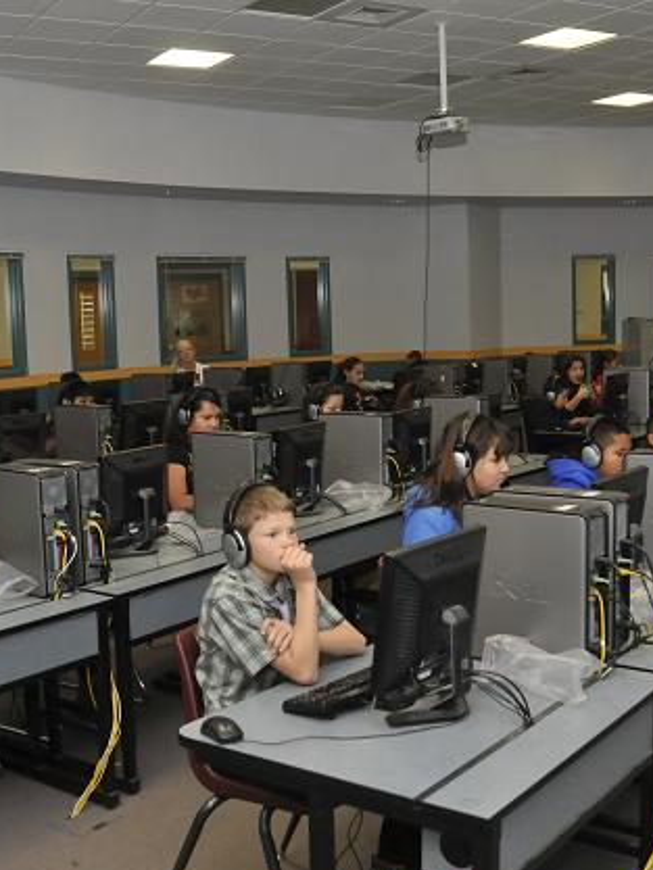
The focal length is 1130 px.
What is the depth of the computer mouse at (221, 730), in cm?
248.4
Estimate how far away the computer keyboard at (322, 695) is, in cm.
262.7
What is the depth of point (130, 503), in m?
4.324
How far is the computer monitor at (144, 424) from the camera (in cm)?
623.0
